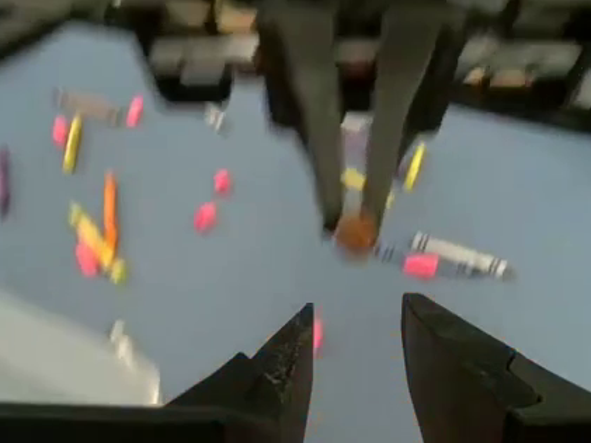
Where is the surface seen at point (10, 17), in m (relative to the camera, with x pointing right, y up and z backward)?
(-1.737, 1.244, -2.813)

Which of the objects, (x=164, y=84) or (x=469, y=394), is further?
(x=164, y=84)

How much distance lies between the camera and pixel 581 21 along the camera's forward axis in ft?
0.548

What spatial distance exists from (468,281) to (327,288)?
0.117m

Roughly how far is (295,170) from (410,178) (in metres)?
0.116

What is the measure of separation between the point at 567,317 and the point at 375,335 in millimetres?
159

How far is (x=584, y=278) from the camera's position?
1.252ft

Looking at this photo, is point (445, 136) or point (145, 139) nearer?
point (145, 139)

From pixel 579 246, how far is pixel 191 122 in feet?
1.330

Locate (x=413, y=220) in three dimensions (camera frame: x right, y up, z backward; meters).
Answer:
(0.108, 0.000, -0.413)

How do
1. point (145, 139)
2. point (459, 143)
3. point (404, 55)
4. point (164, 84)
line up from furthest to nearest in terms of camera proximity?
point (459, 143)
point (145, 139)
point (164, 84)
point (404, 55)

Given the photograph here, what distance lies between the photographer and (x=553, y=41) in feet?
0.573

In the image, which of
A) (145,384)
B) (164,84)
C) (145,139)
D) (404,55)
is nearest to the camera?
(404,55)

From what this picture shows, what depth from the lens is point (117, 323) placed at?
0.990 ft

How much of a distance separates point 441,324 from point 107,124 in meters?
0.470

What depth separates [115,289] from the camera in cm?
32.3

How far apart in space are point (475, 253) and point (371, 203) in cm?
28.6

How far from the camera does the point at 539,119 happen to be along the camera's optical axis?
0.571 meters

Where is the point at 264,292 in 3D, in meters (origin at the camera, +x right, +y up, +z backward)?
(-0.023, -0.052, -0.334)

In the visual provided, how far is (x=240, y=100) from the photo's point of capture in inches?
21.51

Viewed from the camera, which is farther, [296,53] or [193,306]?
[193,306]

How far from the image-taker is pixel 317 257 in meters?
0.367

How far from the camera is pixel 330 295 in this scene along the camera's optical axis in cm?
33.8
